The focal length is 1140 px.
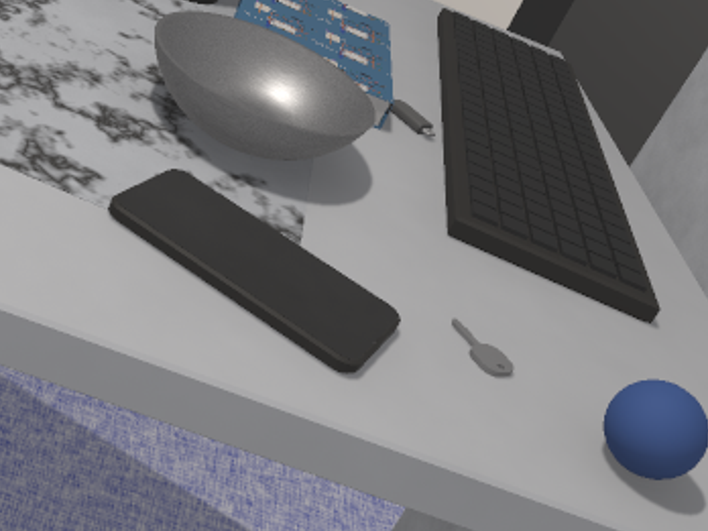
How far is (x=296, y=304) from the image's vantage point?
524 mm

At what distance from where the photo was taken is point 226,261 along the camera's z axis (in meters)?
0.53

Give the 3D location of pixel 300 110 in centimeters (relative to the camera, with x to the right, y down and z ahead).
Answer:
(-3.4, -9.6, 70.6)

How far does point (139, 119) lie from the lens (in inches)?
24.66

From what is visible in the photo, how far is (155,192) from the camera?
1.805 ft

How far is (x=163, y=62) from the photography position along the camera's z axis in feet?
2.02

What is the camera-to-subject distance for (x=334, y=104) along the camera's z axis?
702mm

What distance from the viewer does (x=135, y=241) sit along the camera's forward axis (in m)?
0.52

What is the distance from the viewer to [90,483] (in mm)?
1485

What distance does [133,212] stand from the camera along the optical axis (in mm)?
525
